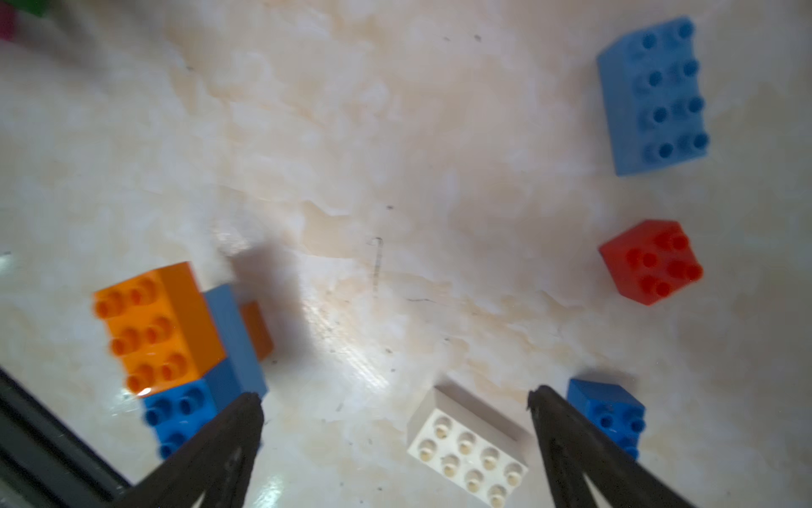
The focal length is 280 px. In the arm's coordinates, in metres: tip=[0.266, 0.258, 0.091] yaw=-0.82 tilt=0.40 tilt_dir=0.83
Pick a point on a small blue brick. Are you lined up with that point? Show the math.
Small blue brick: pixel (179, 409)
Going straight down, the gripper lands at: (403, 325)
Error right in the picture ≈ -0.096 m
Error up in the picture ≈ -0.017 m
Picture right, in the arm's axes = (cos(yaw), sin(yaw)) = (cos(-0.82), sin(-0.82)) = (0.682, -0.731)
Picture up, in the arm's axes = (-sin(yaw), cos(yaw)) = (0.731, 0.682)
Move = error right × picture right + error up × picture up = -0.096 × (0.682, -0.731) + (-0.017) × (0.731, 0.682) = (-0.078, 0.059) m
New position = tip + move = (0.266, 0.258) + (-0.078, 0.059) = (0.188, 0.317) m
Distance to move = √((-0.078)² + 0.059²) = 0.098 m
Lined up (within 0.02 m)? 0.098 ≥ 0.02, so no
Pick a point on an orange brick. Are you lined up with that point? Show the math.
Orange brick: pixel (153, 311)
Going straight down, the gripper lands at: (403, 325)
Error right in the picture ≈ -0.106 m
Error up in the picture ≈ 0.023 m
Picture right, in the arm's axes = (cos(yaw), sin(yaw)) = (cos(-0.82), sin(-0.82)) = (0.682, -0.731)
Picture up, in the arm's axes = (-sin(yaw), cos(yaw)) = (0.731, 0.682)
Move = error right × picture right + error up × picture up = -0.106 × (0.682, -0.731) + 0.023 × (0.731, 0.682) = (-0.055, 0.093) m
New position = tip + move = (0.266, 0.258) + (-0.055, 0.093) = (0.211, 0.351) m
Distance to move = √((-0.055)² + 0.093²) = 0.108 m
Lined up (within 0.02 m)? 0.108 ≥ 0.02, so no
